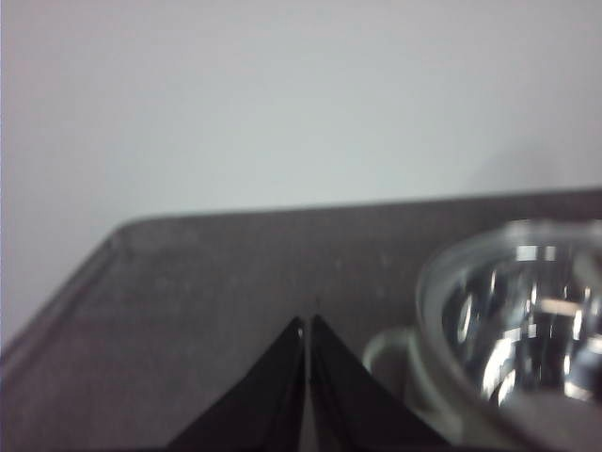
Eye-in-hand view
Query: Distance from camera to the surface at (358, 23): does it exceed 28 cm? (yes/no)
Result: Yes.
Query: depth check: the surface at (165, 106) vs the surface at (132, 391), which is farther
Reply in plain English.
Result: The farther one is the surface at (165, 106).
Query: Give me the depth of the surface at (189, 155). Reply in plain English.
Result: Somewhere near 74.6 cm.
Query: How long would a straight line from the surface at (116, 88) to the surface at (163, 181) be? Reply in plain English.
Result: Roughly 16.7 cm.
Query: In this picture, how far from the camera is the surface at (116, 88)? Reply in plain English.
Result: Estimated at 69.9 cm.
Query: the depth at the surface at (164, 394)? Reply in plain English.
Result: It's 41.9 cm away.
